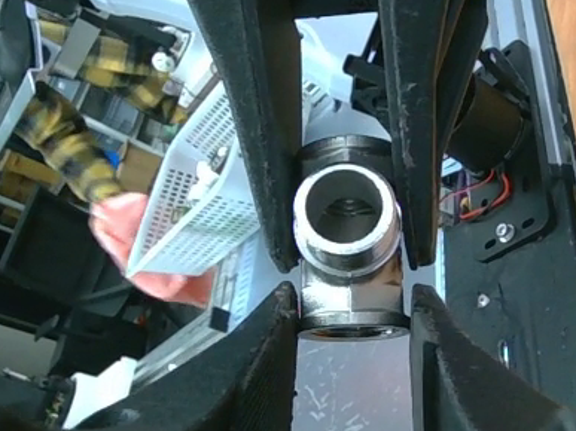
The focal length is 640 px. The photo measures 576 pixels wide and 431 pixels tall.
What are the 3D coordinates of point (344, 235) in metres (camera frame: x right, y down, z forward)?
(0.012, 0.004, 0.127)

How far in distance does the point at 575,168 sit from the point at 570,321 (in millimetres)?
115

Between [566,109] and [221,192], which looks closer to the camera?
[566,109]

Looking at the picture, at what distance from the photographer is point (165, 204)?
1065mm

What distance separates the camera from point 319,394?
58.4 cm

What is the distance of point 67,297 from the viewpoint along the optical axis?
3.24 metres

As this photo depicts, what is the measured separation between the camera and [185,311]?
3.69 meters

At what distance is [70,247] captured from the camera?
10.817 feet

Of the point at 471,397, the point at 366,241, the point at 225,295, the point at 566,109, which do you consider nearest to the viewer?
the point at 471,397

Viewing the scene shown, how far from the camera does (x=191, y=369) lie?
9.8 centimetres

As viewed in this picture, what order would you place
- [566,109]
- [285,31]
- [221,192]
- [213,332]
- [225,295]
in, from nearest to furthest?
1. [285,31]
2. [566,109]
3. [221,192]
4. [213,332]
5. [225,295]

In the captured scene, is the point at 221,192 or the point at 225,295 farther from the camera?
the point at 225,295

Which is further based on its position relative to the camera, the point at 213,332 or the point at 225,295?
the point at 225,295

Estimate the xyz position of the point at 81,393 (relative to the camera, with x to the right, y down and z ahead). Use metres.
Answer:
(-0.297, 0.261, 0.988)

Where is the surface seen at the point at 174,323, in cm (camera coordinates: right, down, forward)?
(-61.6, 60.6, 372.4)

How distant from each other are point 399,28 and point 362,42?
0.31m

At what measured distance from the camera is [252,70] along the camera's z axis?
0.13 m

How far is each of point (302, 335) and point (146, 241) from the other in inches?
35.88

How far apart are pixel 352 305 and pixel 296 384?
515mm

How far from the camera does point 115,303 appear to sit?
3.41m

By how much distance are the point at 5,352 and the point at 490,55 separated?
13.176 feet

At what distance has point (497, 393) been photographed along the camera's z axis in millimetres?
80

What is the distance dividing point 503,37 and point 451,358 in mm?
531
